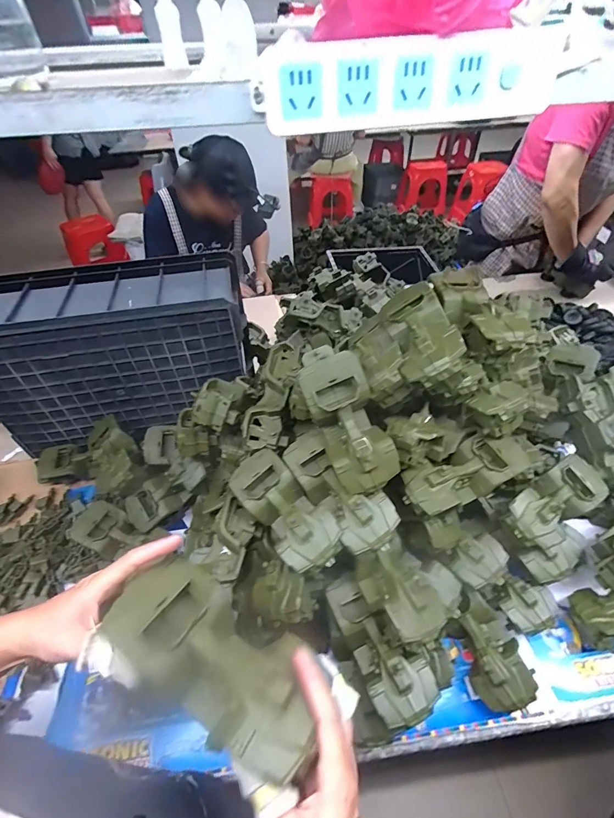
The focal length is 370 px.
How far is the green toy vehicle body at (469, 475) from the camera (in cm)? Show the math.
Edges: (409, 501), (526, 441)
True size ≈ 18.9 cm
Size in pixels = √((526 − 409)² + (501 − 441)²) = 131 px
Distance from the camera = focal length × true size ÷ size in pixels = 370 × 18.9 ÷ 131 = 53.4 cm
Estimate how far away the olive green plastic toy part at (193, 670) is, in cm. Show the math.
Edges: (109, 607), (316, 750)
True size ≈ 19.1 cm
Size in pixels = √((316 − 109)² + (750 − 607)²) = 252 px
Distance from the camera = focal length × true size ÷ size in pixels = 370 × 19.1 ÷ 252 = 28.0 cm
